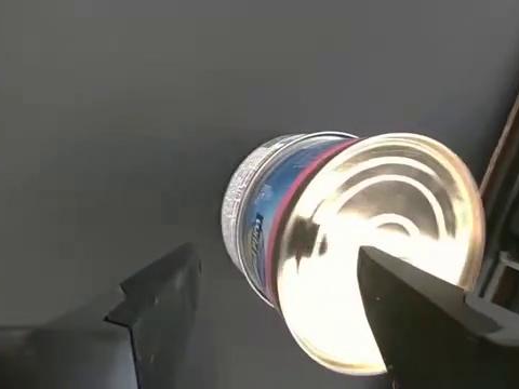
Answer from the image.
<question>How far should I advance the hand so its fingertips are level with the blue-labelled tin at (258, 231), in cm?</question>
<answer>2cm</answer>
